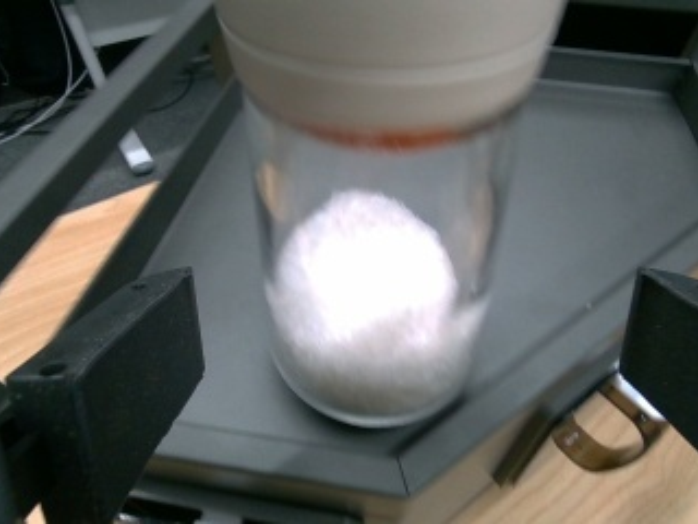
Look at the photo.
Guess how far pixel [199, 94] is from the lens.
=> 87.1 in or so.
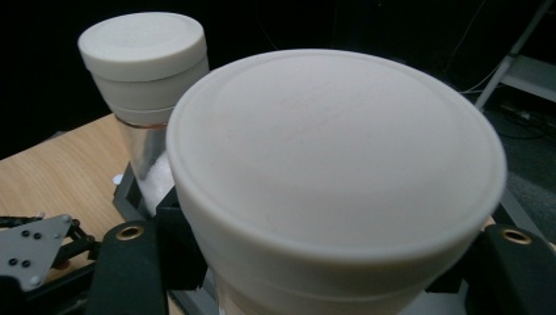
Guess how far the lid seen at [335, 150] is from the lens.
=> 2.5 in or so.
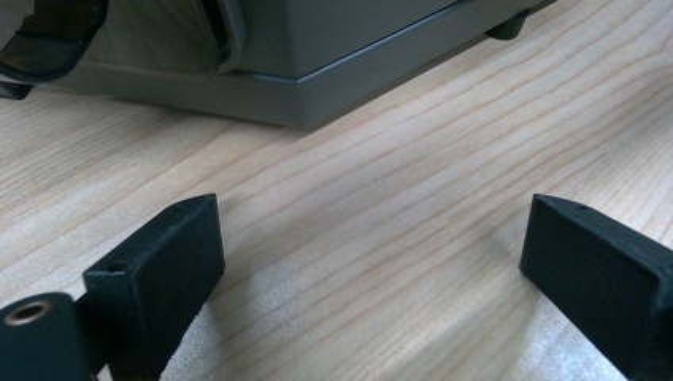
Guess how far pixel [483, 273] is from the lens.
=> 3.7 in or so.
